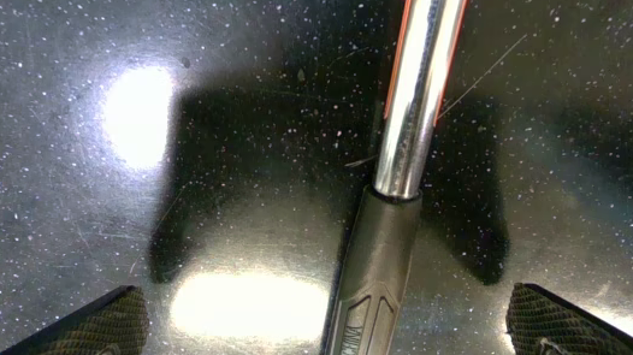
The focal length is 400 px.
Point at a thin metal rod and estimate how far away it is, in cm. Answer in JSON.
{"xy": [403, 166], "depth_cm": 8.3}
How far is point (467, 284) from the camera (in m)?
0.103
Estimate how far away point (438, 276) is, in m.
0.102
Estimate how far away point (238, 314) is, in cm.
10.9
